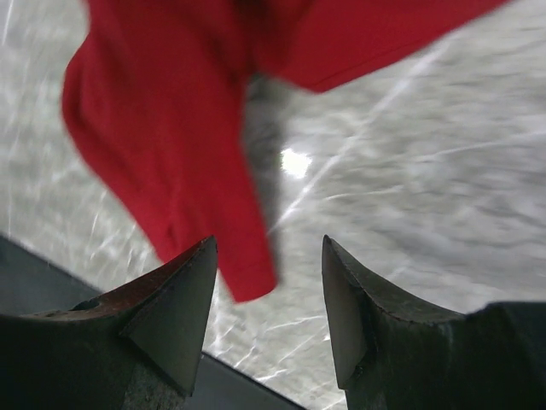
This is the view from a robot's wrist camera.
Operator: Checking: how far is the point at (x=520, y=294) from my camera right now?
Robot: 18.6 centimeters
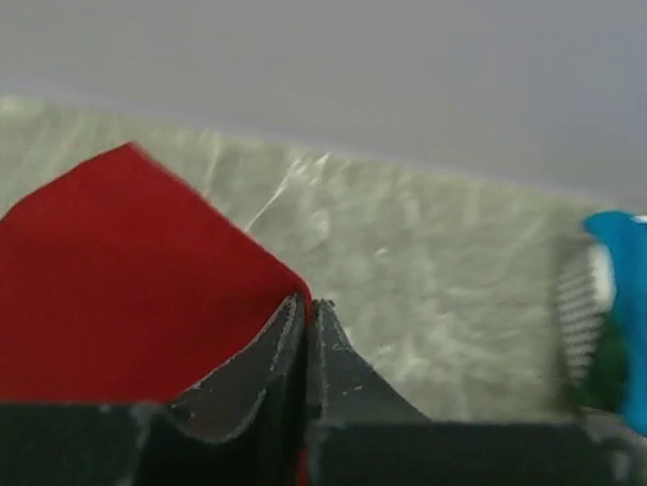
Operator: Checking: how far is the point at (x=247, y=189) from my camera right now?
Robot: 52.7 centimeters
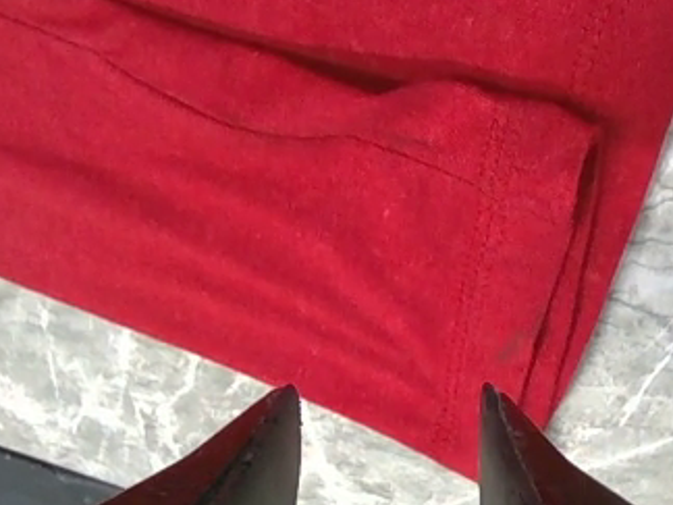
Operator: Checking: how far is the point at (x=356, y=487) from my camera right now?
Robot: 30.7 centimeters
